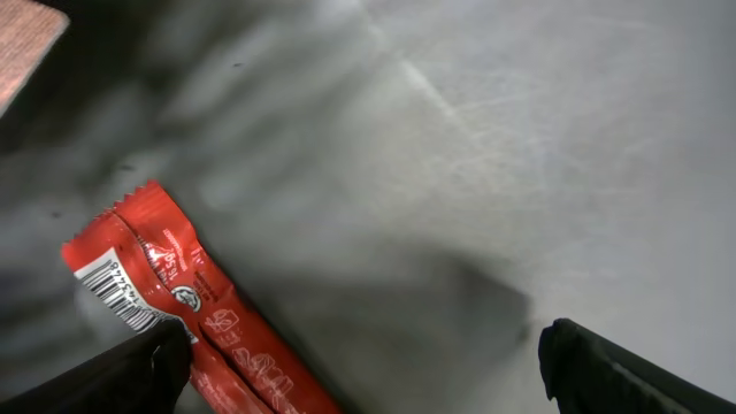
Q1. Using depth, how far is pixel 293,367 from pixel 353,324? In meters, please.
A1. I'd say 0.021 m.

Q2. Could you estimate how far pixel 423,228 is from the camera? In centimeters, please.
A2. Somewhere near 10.6 cm.

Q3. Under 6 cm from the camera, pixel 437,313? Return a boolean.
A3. false

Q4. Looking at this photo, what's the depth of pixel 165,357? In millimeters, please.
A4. Its depth is about 85 mm.

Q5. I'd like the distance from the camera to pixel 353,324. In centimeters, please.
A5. Pixel 353,324 sits about 11.2 cm away.

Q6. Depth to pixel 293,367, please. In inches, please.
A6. Estimated at 4.0 in.

